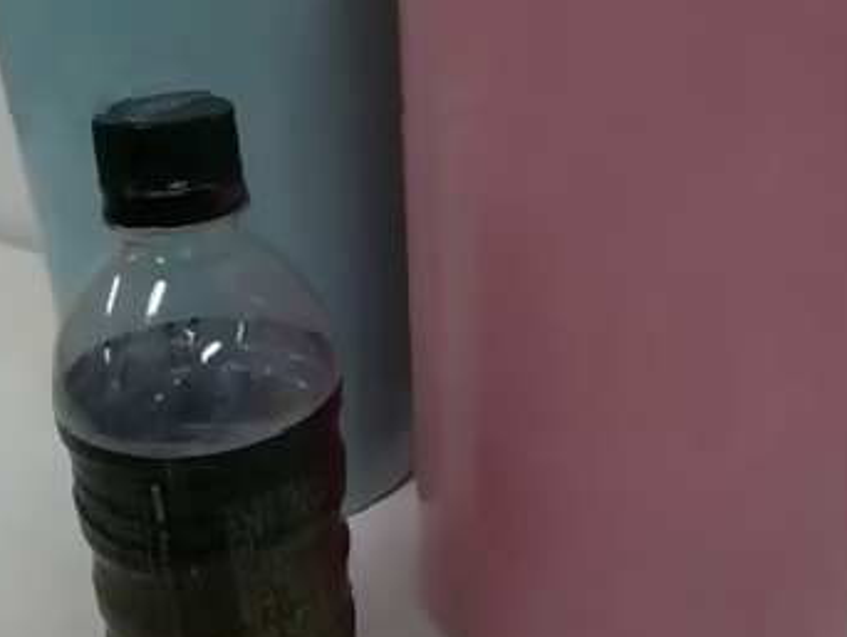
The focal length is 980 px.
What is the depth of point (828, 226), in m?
0.201
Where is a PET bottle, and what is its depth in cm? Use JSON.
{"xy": [206, 494], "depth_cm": 21.3}
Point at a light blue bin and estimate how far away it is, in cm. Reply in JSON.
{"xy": [318, 60], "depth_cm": 28.6}
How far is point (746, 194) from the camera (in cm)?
19.8
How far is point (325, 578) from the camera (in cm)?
24.4
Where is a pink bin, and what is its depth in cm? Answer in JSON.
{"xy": [677, 256], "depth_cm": 20.9}
